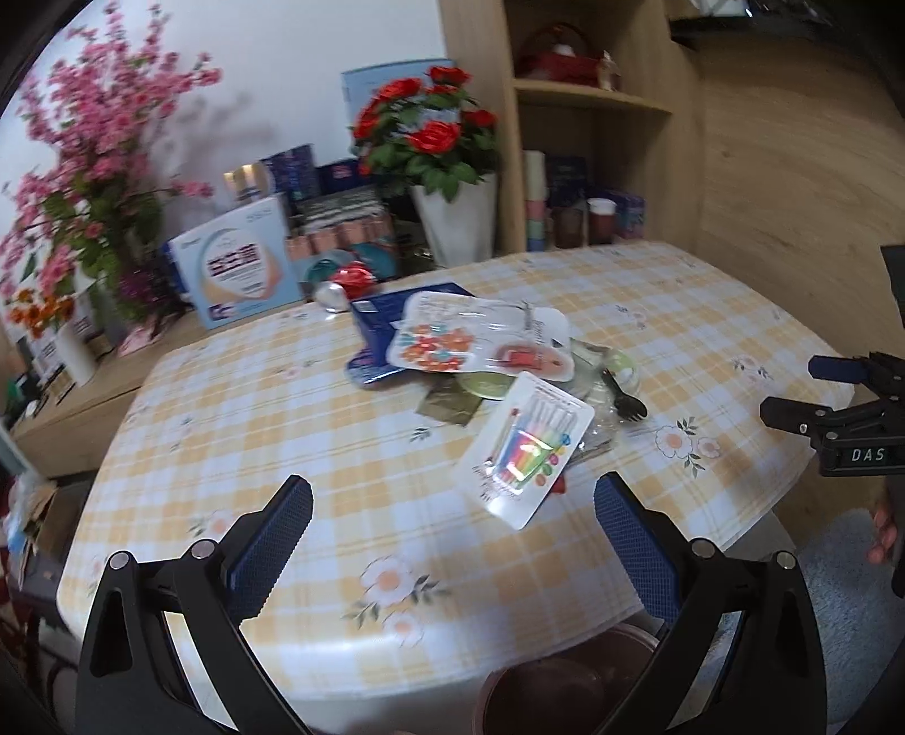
If this photo were flipped horizontally, which side would the black spork be on, left or right?
Left.
Suppose the image is cut down the middle and the two halves trade places. Would the black spork then sit in the left-hand half?
Yes.
If a sheet slid horizontally across the camera's lens and covered the blue packet at <378, 328> before the white candle blister pack, which side did it come in from, right or left?
Left.
